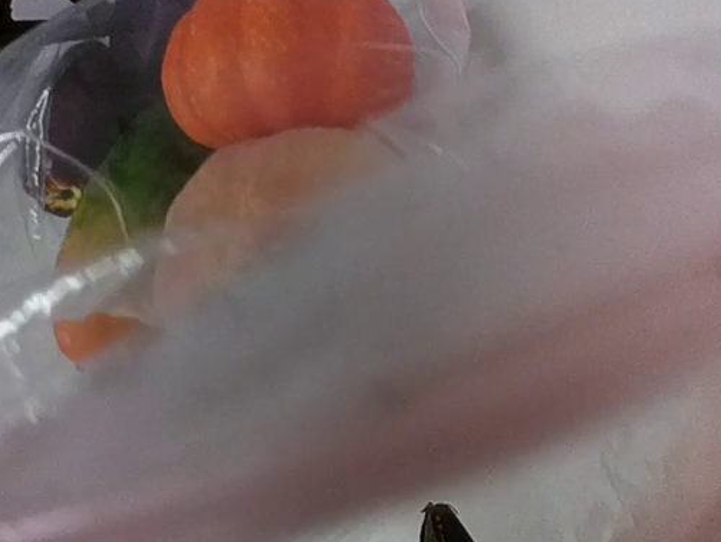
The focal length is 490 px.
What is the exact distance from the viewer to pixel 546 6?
0.573ft

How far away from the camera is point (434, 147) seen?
0.592 ft

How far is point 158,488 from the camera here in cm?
18.8

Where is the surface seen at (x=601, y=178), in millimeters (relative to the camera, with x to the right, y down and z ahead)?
(80, -31, 150)

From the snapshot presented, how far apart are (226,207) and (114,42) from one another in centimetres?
12.1

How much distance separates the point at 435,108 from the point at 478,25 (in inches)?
1.74

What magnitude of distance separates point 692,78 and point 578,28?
0.162ft

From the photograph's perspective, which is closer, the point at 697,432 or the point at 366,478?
the point at 697,432

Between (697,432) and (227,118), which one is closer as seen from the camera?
(697,432)

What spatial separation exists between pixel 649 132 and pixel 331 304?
0.130 meters

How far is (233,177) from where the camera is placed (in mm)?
156

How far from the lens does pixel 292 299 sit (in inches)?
7.38

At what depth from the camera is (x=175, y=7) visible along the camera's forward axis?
7.74 inches

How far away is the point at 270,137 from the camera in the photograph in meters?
0.156

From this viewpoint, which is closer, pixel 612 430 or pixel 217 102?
pixel 612 430

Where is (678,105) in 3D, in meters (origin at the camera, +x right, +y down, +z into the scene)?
(0.112, -0.058, 0.143)

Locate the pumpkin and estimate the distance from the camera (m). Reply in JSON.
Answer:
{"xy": [290, 53], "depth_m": 0.146}

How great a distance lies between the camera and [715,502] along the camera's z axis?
0.352 feet
